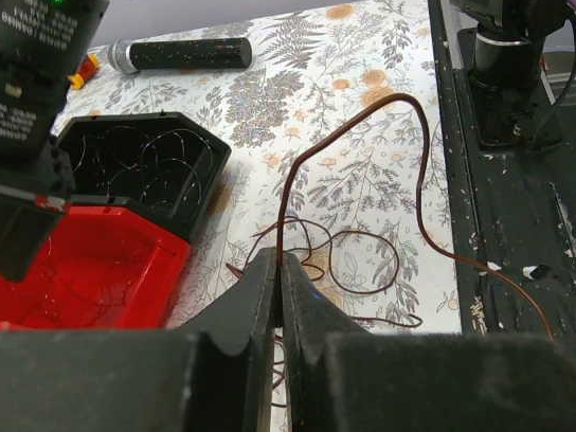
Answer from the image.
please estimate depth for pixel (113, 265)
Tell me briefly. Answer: The camera is separated from pixel (113, 265) by 41.4 cm.
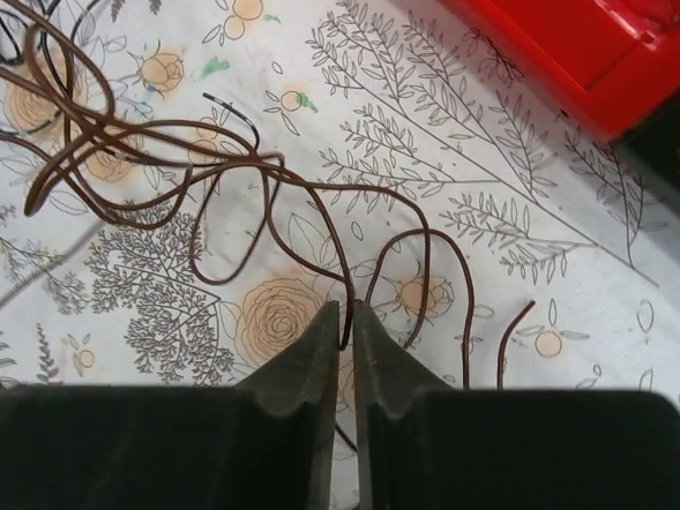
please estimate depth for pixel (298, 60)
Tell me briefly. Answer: The camera is separated from pixel (298, 60) by 17.7 cm.
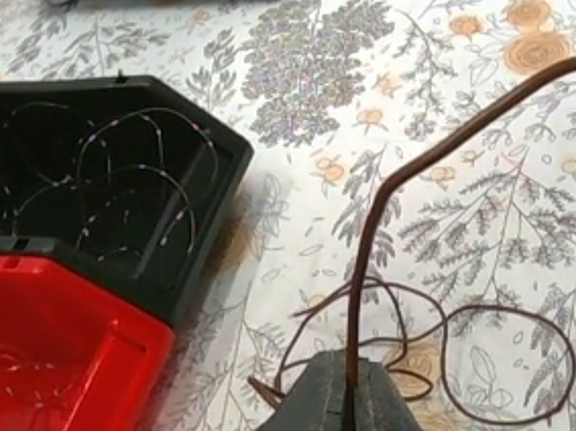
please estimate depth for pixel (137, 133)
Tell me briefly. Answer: The camera is separated from pixel (137, 133) by 44.7 cm.
